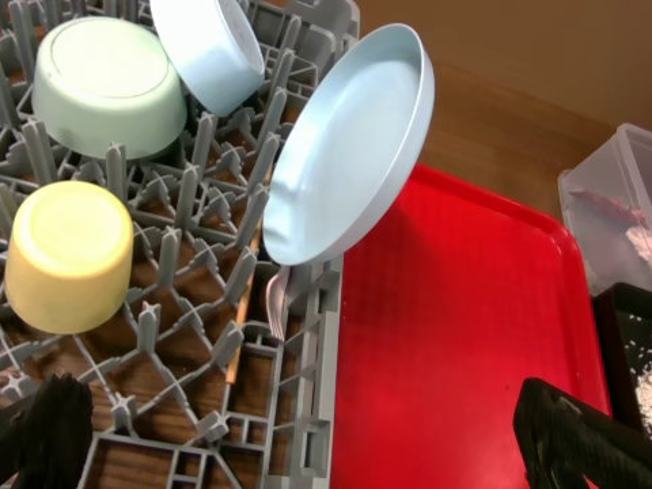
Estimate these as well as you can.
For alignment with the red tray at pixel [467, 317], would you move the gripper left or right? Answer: That's right.
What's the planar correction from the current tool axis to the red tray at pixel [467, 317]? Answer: It's 163 mm right and 183 mm down in the gripper's frame.
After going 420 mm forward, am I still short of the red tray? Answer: no
